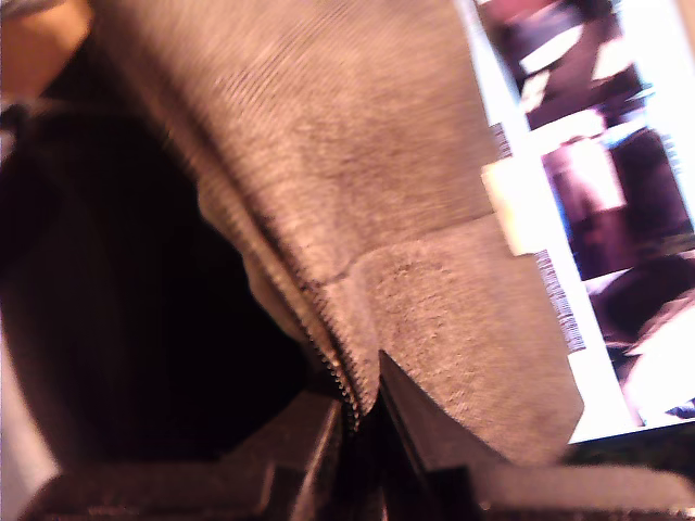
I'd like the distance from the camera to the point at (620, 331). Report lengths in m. The point at (620, 331) sits about 0.550 metres away.
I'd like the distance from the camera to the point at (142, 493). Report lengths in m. The point at (142, 493) sits about 0.053 metres away.
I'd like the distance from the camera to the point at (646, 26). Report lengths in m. The point at (646, 26) sits about 0.504 metres away.
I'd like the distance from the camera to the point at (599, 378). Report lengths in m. The point at (599, 378) sits about 0.563 metres away.
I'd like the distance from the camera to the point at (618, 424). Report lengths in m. The point at (618, 424) sits about 0.562 metres away.
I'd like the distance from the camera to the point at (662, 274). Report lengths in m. The point at (662, 274) sits about 0.529 metres away.
